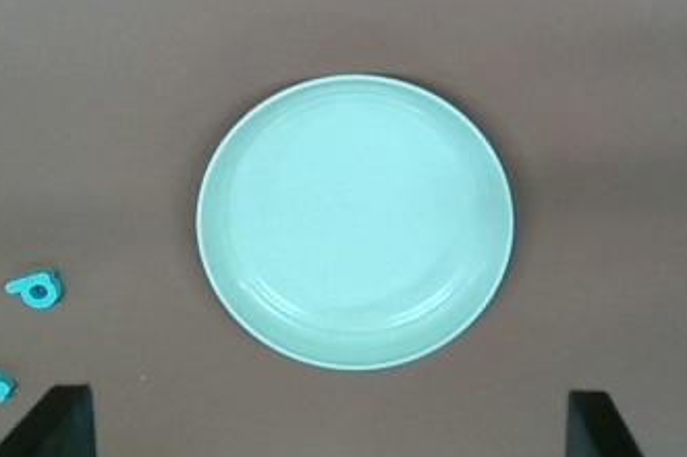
Input: What is the Euclidean distance from the gripper fingertips to the green plate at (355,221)? Use a full sentence.
Output: Measured from the fingertips, the green plate is 36.1 centimeters away.
